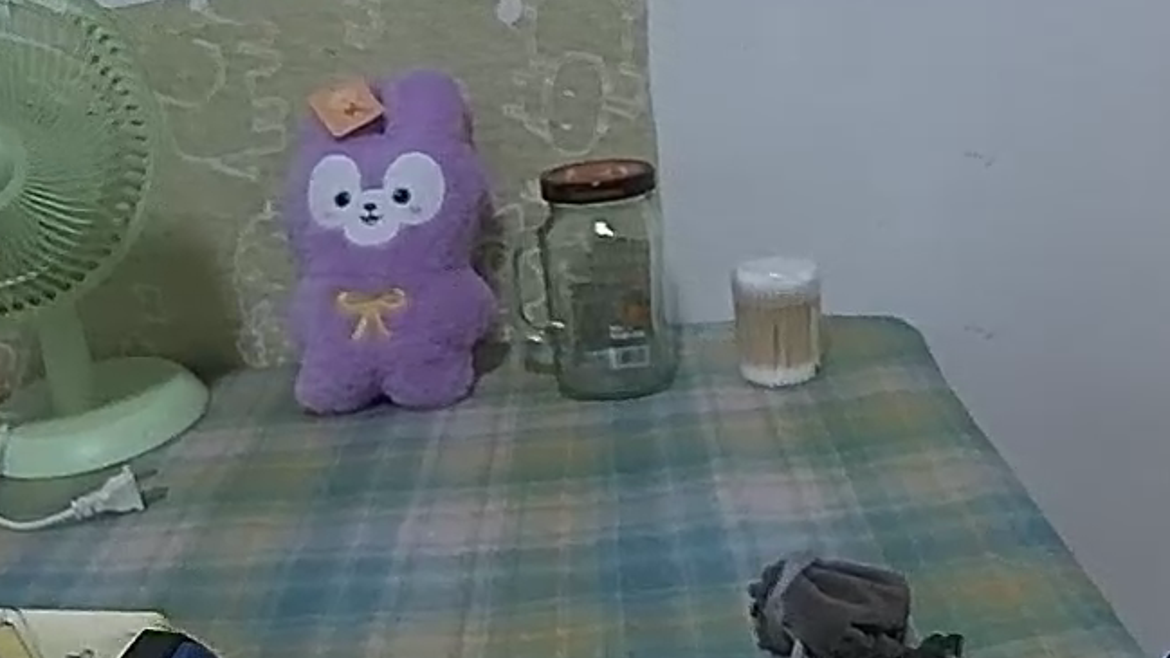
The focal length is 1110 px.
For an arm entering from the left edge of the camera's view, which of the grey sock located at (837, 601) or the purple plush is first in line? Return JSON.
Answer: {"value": "the purple plush"}
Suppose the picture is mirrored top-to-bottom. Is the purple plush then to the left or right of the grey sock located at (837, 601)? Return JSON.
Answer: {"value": "left"}
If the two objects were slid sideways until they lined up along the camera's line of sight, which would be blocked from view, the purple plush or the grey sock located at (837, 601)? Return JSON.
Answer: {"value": "the purple plush"}
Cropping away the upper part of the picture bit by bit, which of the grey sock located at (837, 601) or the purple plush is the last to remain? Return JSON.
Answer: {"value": "the grey sock"}
